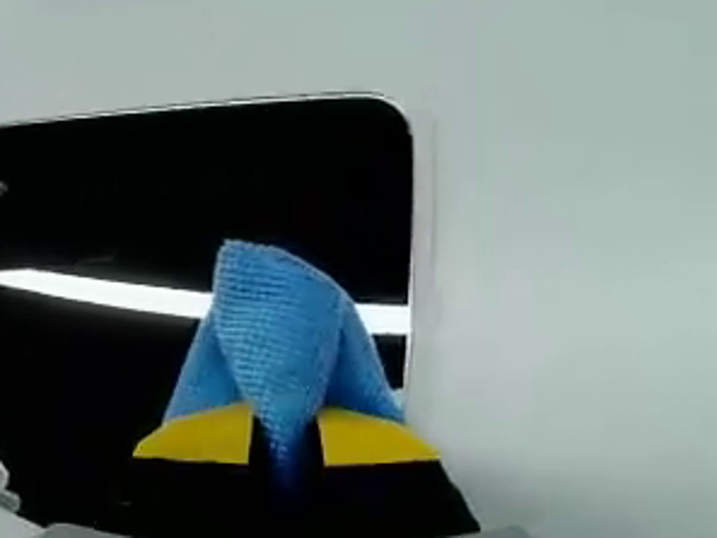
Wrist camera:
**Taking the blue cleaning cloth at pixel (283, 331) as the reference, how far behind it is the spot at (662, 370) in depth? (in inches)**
My estimate is 1.1 inches.

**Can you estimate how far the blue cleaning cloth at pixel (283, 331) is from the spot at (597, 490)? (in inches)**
~4.1 inches

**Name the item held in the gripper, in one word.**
cloth

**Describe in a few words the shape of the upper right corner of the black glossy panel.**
a rounded corner

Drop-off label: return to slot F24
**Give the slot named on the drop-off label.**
slot F24

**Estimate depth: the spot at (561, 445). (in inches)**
Somewhere near 5.2 inches.

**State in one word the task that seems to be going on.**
wiping

